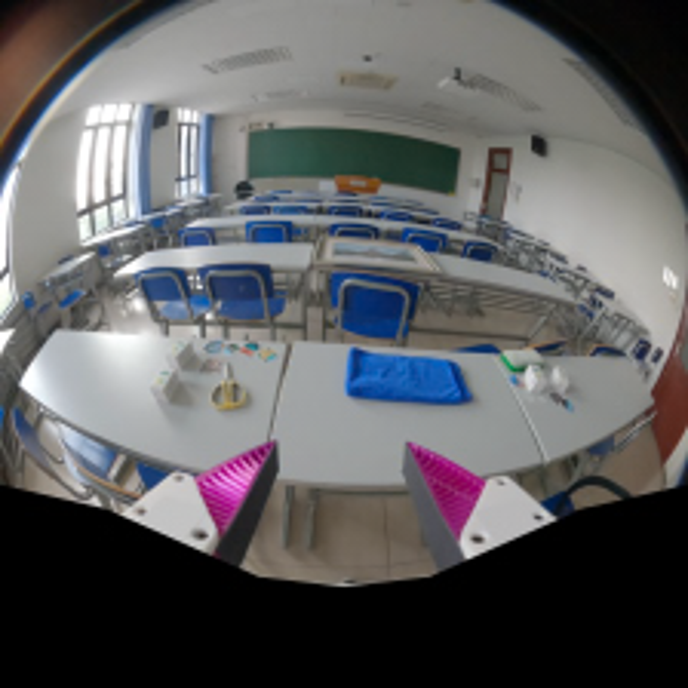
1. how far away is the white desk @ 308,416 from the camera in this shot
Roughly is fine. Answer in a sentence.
The camera is separated from the white desk @ 308,416 by 53cm.
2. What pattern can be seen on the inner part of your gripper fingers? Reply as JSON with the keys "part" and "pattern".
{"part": "gripper fingers", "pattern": "parallel ridges"}
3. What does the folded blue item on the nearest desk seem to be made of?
It seems to be made of soft fabric.
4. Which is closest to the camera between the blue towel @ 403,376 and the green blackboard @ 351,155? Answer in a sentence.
Depth-wise, of the blue towel @ 403,376 and the green blackboard @ 351,155, the nearer is the blue towel.
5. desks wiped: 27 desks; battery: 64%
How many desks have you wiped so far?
27 desks
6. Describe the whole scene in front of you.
I'm in a classroom with rows of pale desks and blue chairs facing a long green board, with windows on the left. On the nearest desks there is a folded blue cloth in the middle, scissors with yellow handles and some small items on the left, and a few white and green things on the right. My two gripper fingers show at the bottom of the view.
